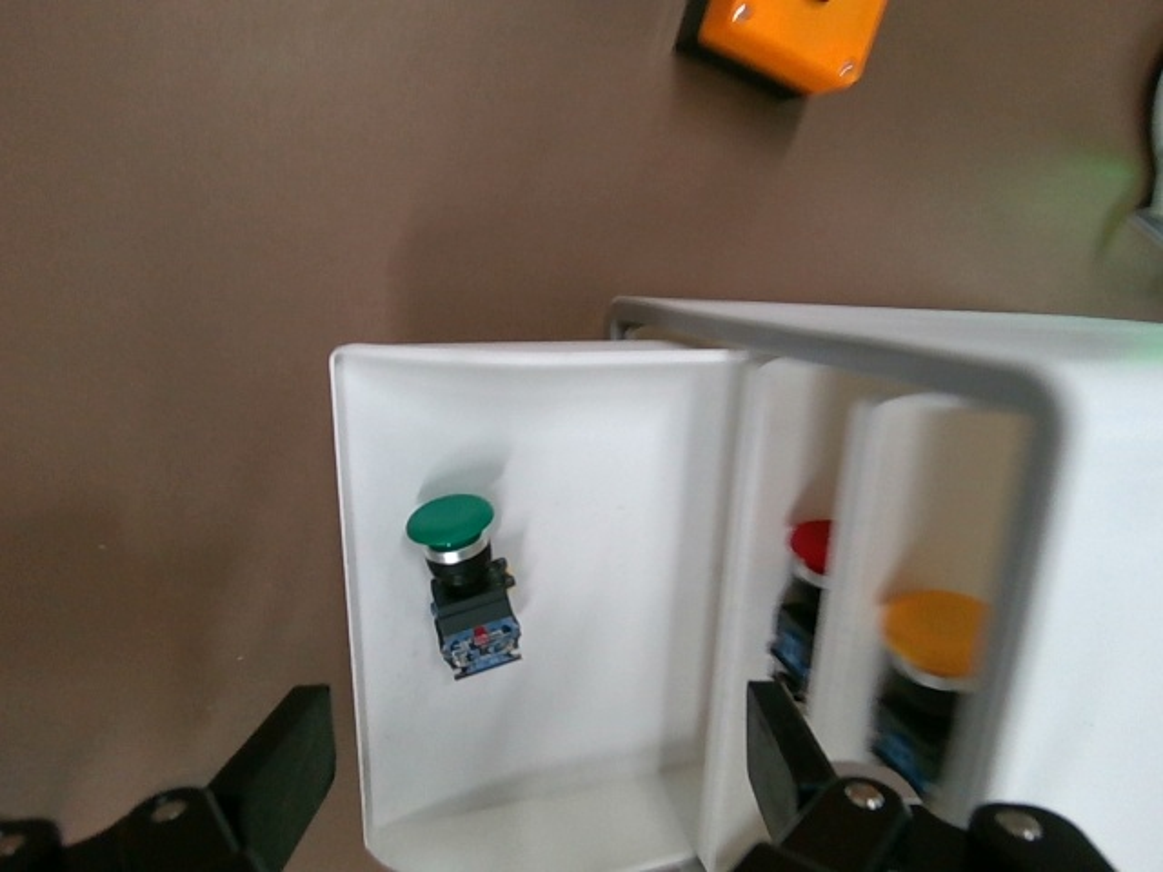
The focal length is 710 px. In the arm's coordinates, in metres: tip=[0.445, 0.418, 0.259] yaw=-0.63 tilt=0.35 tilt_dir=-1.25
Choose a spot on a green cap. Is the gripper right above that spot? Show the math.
Green cap: at (449, 522)
Spot straight below the gripper: (452, 462)
Error right in the picture ≈ -0.005 m
Error up in the picture ≈ -0.020 m
Picture right, in the arm's axes = (cos(yaw), sin(yaw)) = (cos(-0.63), sin(-0.63)) = (0.808, -0.589)
Picture up, in the arm's axes = (-sin(yaw), cos(yaw)) = (0.589, 0.808)
Move = error right · picture right + error up · picture up = -0.005 · (0.808, -0.589) + (-0.020) · (0.589, 0.808) = (-0.016, -0.013) m
Goal = tip + move = (0.445, 0.418) + (-0.016, -0.013) = (0.429, 0.405) m
Length of the move = √((-0.016)² + (-0.013)²) = 0.021 m
Lined up (within 0.02 m)? 0.021 ≥ 0.02, so no
